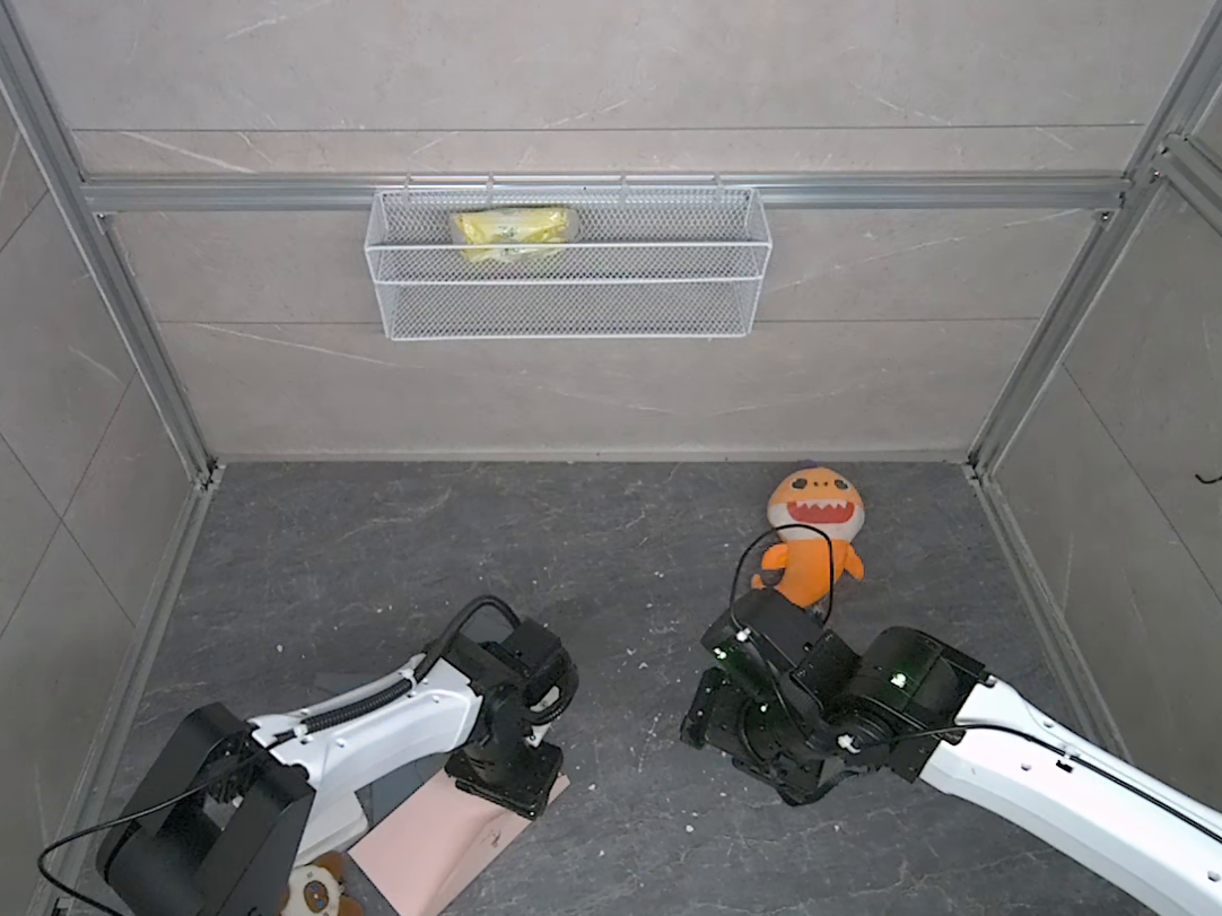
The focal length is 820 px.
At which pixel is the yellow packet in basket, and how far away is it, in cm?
(516, 237), 85.3 cm
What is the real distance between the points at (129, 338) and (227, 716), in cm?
75.9
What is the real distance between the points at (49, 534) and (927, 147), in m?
1.07
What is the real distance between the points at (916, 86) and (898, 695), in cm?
69.6
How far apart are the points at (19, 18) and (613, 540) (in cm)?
86.6
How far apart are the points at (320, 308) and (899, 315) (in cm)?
75.9
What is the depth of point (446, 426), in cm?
123.3
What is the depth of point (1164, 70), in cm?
85.3
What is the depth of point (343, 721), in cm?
53.1
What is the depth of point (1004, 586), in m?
1.10
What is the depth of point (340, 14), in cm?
80.4
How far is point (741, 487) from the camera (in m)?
1.20
